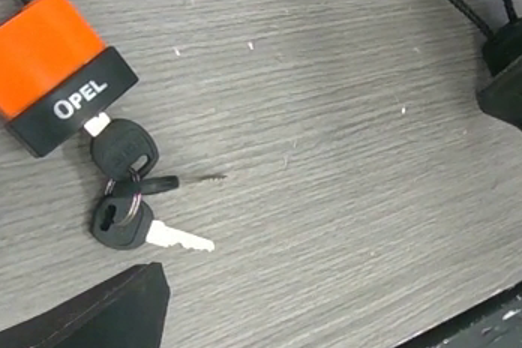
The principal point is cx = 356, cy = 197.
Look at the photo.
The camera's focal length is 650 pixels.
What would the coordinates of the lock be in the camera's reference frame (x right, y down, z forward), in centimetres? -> (-10.7, -4.5, 21.9)
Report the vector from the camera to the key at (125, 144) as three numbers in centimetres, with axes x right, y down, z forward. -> (-8.7, -2.0, 24.2)
